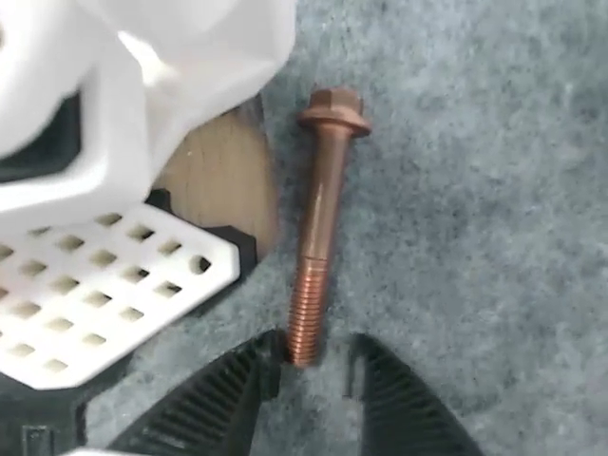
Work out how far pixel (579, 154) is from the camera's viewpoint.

0.130m

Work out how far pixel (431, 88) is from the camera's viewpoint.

0.127m

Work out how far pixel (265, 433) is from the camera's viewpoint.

0.130m

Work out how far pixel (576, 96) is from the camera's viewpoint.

0.130m

